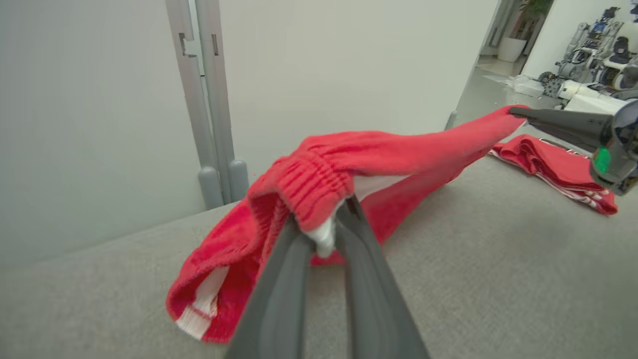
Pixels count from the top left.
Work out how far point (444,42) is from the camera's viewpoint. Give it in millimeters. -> Approximately 713 mm.
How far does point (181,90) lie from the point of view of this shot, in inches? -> Depth: 16.6 in.
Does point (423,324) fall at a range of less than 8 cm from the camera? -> no
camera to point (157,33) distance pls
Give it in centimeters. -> 36.3 cm or so.
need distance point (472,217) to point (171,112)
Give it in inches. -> I'd say 19.6 in.
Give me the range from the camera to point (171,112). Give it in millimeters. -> Somewhere near 430 mm.
